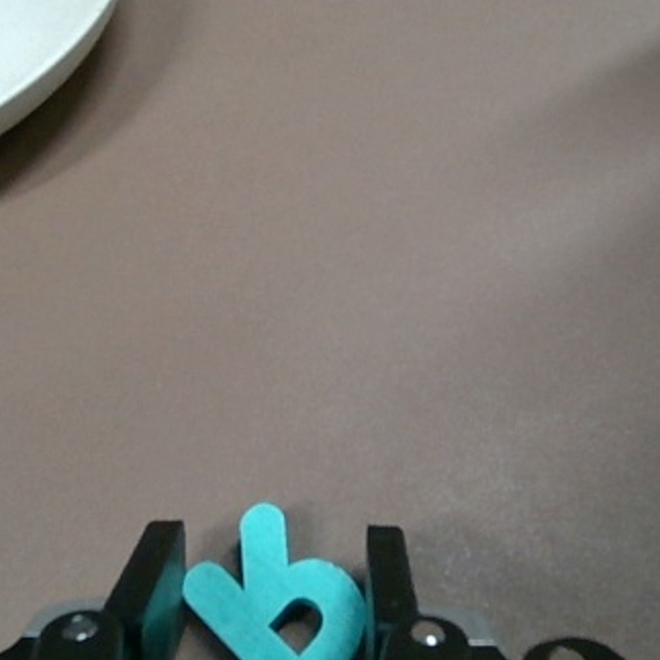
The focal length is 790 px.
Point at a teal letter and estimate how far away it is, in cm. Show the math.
Pixel: (274, 607)
Opposite edges: (235, 654), (326, 560)
Size in the image = √((326 - 235)² + (654 - 560)²) = 131 px
True size ≈ 2.4 cm
Depth = focal length · true size / size in the image = 790 · 2.4 / 131 = 14.5 cm
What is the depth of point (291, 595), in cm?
15.2
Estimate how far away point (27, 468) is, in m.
0.18
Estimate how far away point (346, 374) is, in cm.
18.9
